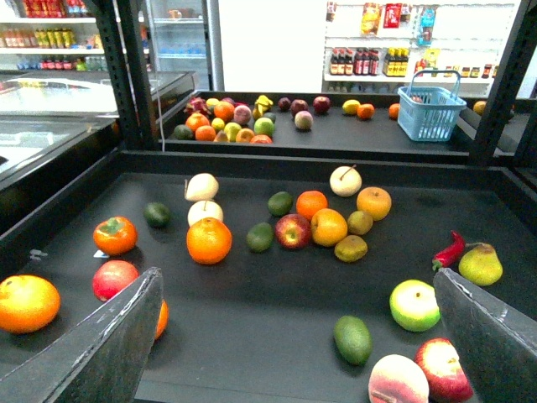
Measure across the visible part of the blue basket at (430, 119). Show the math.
True size ~ 24.8 cm
Edge pixels: (400, 105), (466, 105)
Size in the image = 466 - 400 = 66 px
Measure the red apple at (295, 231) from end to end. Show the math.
True size ~ 8.3 cm
Edge pixels: (274, 231), (310, 231)
Size in the image = 310 - 274 = 36 px
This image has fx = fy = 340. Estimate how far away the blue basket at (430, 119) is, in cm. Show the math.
Depth = focal length * true size / size in the image = 340 * 24.8 / 66 = 127.8 cm
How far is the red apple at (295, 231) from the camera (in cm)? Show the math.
Depth = focal length * true size / size in the image = 340 * 8.3 / 36 = 78.4 cm
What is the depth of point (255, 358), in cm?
54.5
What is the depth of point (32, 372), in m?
0.060
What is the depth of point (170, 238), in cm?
82.0
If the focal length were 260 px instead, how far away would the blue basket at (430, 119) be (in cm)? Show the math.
Depth = focal length * true size / size in the image = 260 * 24.8 / 66 = 97.7 cm
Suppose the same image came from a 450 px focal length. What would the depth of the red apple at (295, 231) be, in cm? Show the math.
Depth = focal length * true size / size in the image = 450 * 8.3 / 36 = 103.8 cm
